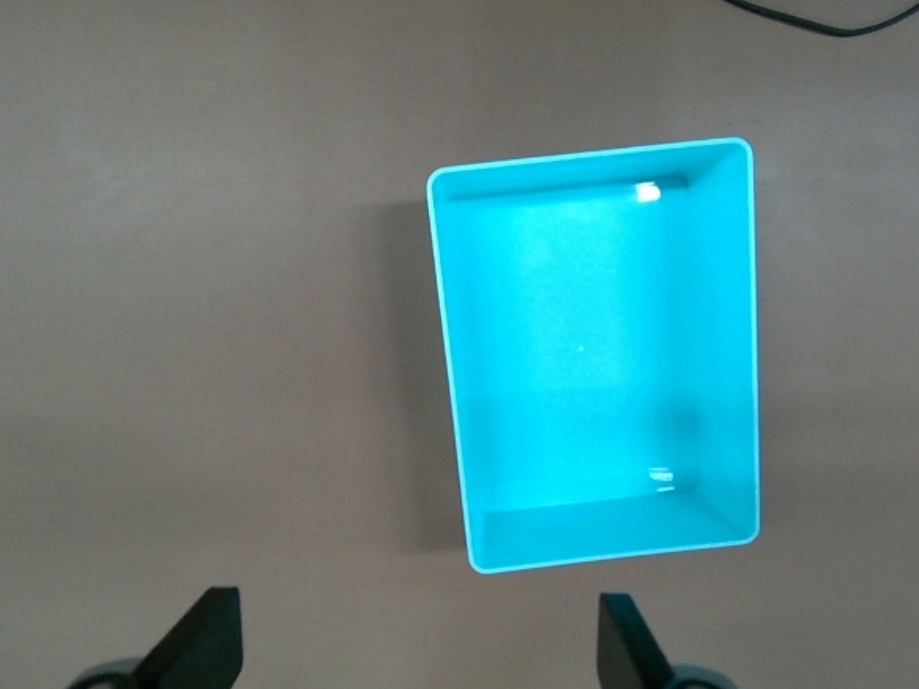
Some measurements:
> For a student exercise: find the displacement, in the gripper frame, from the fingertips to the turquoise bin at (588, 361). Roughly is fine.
Right by 130 millimeters, up by 30 millimeters, forward by 412 millimeters.
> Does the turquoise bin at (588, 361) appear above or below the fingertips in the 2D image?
Above.
